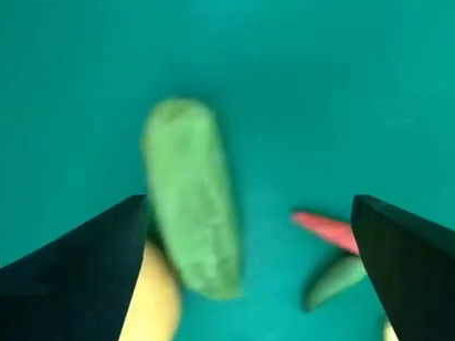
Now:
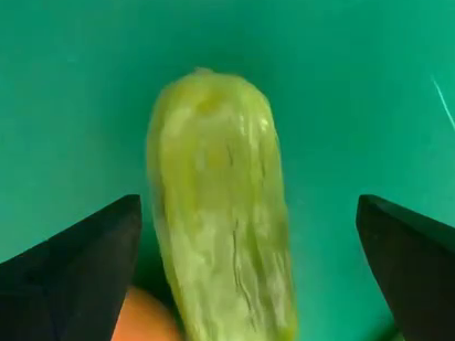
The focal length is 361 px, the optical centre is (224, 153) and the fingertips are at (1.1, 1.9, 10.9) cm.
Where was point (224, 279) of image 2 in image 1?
[187, 215]
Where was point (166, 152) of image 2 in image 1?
[152, 142]
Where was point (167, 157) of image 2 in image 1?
[152, 145]
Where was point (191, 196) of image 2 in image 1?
[165, 166]
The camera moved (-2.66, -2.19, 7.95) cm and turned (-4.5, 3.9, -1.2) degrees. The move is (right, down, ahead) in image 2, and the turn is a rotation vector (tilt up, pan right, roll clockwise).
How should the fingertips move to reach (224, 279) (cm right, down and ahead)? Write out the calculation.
Same point in image 1: (187, 215)
Lens distortion: small
Corrected for the turn = (187, 215) rotated by (4.5, -3.9, 1.2) degrees = (161, 186)
Parallax in y = 186 - 279 = -93 px
Pixels from centre = 186 - 153 = 33 px
Depth = (focal length × move down - pixels from centre × move ahead) / parallax = (361 × (-2.19) - 33 × 7.95) / (-93) = (-790.59 - 262.35) / (-93) = -1052.94 / (-93) = 11.3 cm
Right of the camera = (x - centre x) × depth / focal length = (224 - 224) × 11.3 / 361 = 0.0 cm
Down from the camera = (y - centre y) × depth / focal length = (279 - 153) × 11.3 / 361 = 3.9 cm
From the fingertips = (right, down, depth) - fingertips = (0.0, 3.9, 11.3) - (1.1, 1.9, 10.9) = (-1.1, 2.0, 0.4) cm
Between the fingers? no
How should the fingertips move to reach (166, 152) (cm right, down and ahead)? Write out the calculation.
Same point in image 1: (152, 142)
Lens distortion: small
Corrected for the turn = (152, 142) rotated by (4.5, -3.9, 1.2) degrees = (126, 111)
Parallax in y = 111 - 152 = -41 px
Pixels from centre = 111 - 153 = -42 px
Depth = (focal length × move down - pixels from centre × move ahead) / parallax = (361 × (-2.19) - (-42) × 7.95) / (-41) = (-790.59 - (-333.9)) / (-41) = -456.69 / (-41) = 11.1 cm
Right of the camera = (x - centre x) × depth / focal length = (166 - 224) × 11.1 / 361 = -1.8 cm
Down from the camera = (y - centre y) × depth / focal length = (152 - 153) × 11.1 / 361 = 0.0 cm
From the fingertips = (right, down, depth) - fingertips = (-1.8, 0.0, 11.1) - (1.1, 1.9, 10.9) = (-2.9, -1.9, 0.2) cm
Between the fingers? maybe
